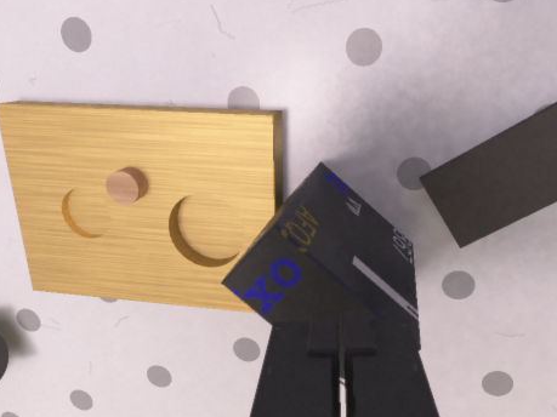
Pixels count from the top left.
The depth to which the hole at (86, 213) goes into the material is 0.4 centimetres.
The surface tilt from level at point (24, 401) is 0 degrees.
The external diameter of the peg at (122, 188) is 1.4 centimetres.
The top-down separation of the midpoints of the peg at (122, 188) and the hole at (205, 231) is 3.6 centimetres.
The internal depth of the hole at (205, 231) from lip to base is 0.9 centimetres.
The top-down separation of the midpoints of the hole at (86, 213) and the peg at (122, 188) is 2.8 centimetres.
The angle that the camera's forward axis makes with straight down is 23 degrees.
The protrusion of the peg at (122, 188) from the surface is 0.8 centimetres.
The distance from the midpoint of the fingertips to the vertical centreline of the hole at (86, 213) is 11.9 centimetres.
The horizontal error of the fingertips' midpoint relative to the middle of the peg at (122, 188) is 9.7 centimetres.
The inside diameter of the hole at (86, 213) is 2.3 centimetres.
